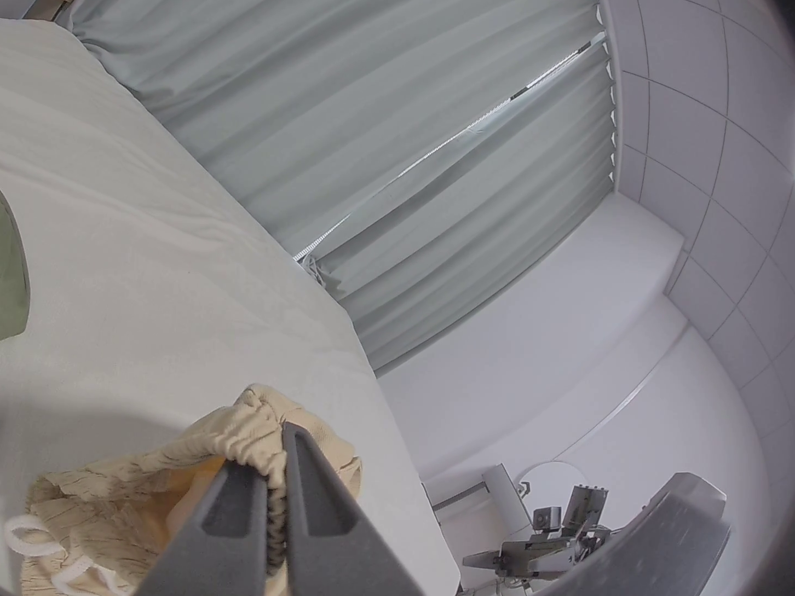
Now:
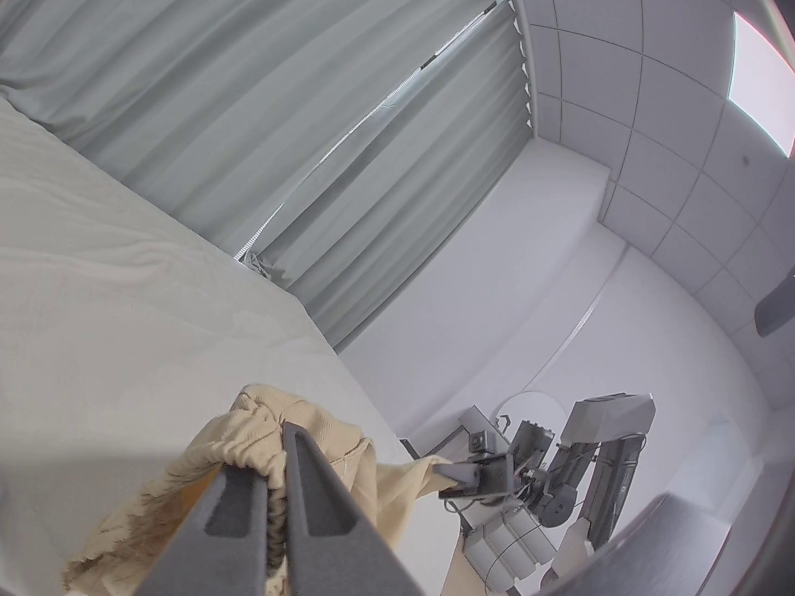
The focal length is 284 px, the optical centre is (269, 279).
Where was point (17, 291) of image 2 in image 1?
[76, 227]
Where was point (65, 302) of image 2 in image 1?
[122, 250]
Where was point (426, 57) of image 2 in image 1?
[517, 88]
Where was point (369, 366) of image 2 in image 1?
[403, 399]
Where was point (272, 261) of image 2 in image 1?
[330, 269]
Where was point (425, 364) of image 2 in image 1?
[462, 409]
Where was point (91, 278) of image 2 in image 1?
[153, 236]
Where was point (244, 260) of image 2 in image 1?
[302, 262]
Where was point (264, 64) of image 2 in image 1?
[356, 67]
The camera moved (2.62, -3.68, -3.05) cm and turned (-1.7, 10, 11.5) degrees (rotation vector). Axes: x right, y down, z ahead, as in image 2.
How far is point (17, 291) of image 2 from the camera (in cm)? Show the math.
Same point in image 1: (76, 227)
Lens distortion: too large to triangulate
Depth ≈ 30.7 cm
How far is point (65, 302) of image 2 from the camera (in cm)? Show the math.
Same point in image 1: (122, 250)
Lens distortion: too large to triangulate
Depth ≈ 37.1 cm
